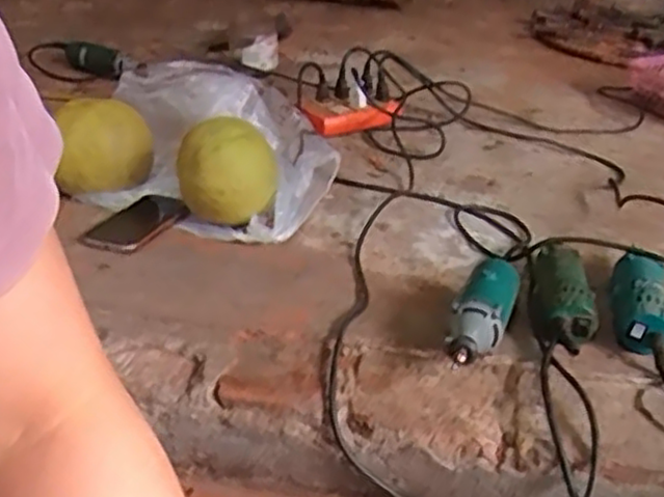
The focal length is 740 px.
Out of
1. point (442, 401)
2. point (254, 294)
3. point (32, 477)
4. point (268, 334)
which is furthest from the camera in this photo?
point (254, 294)

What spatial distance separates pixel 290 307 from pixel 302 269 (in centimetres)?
9.1

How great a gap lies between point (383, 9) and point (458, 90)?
750mm

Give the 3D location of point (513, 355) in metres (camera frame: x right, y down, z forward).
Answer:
(0.175, 0.103, 0.711)

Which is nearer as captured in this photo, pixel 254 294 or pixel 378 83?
pixel 254 294

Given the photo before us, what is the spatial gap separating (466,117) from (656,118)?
41.9cm

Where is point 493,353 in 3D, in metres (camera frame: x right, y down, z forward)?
(0.149, 0.097, 0.684)

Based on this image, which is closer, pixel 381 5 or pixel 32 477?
pixel 32 477

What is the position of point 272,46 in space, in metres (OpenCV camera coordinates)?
(-0.113, -0.386, 1.407)

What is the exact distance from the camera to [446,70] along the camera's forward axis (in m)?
1.660

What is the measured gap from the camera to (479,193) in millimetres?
1080

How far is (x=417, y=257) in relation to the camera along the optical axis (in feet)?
2.965

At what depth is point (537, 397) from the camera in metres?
0.652

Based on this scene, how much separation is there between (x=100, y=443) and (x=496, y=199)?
84.1cm

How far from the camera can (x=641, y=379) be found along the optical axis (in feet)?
2.209

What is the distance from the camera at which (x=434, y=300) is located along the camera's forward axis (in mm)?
819

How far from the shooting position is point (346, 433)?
2.058 ft

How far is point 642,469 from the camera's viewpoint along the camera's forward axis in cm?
58.9

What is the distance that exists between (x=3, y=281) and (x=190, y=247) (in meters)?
0.637

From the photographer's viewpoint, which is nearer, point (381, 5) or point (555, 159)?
point (555, 159)

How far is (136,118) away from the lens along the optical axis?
1017 mm

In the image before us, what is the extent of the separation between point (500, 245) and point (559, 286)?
20.5 cm

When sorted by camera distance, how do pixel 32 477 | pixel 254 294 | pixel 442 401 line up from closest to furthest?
pixel 32 477
pixel 442 401
pixel 254 294
